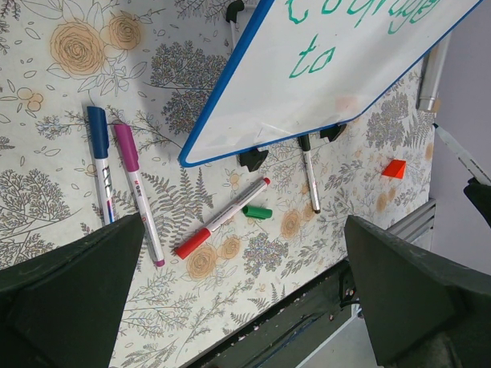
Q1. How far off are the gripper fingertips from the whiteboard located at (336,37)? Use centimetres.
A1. 18.1

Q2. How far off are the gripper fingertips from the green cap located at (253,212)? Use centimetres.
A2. 26.2

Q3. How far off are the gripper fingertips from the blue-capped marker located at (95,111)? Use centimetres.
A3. 18.0

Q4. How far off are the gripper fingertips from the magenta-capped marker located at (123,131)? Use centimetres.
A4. 18.0

